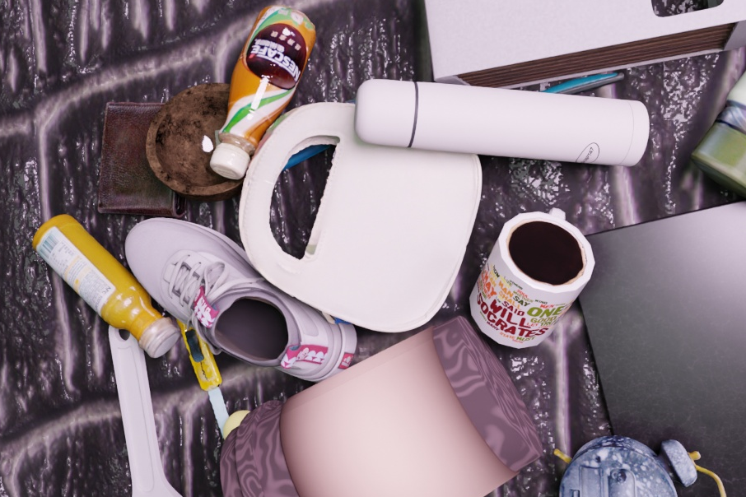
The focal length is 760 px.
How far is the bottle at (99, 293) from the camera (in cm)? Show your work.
Edge pixels: (44, 223), (169, 349)
Physical size ≈ 18.9 cm
Size in pixels = √((169 − 44)² + (349 − 223)²) = 177 px
Distance from the camera = focal length × physical size / size in pixels = 760 × 18.9 / 177 = 81.2 cm
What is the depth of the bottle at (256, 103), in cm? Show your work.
Edge pixels: (294, 9), (224, 178)
Physical size ≈ 16.7 cm
Size in pixels = √((294 − 224)² + (178 − 9)²) = 183 px
Distance from the camera = focal length × physical size / size in pixels = 760 × 16.7 / 183 = 69.4 cm
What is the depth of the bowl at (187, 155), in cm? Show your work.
Edge pixels: (199, 84), (200, 200)
Physical size ≈ 11.4 cm
Size in pixels = √((200 − 199)² + (200 − 84)²) = 116 px
Distance from the camera = focal length × physical size / size in pixels = 760 × 11.4 / 116 = 74.7 cm
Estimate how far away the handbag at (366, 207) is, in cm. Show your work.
Edge pixels: (245, 175), (461, 265)
Physical size ≈ 20.7 cm
Size in pixels = √((461 − 245)² + (265 − 175)²) = 234 px
Distance from the camera = focal length × physical size / size in pixels = 760 × 20.7 / 234 = 67.2 cm
